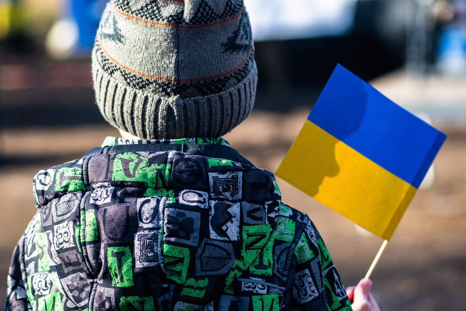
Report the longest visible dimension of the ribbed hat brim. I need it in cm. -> 18.1 cm
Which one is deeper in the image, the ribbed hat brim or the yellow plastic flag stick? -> The yellow plastic flag stick
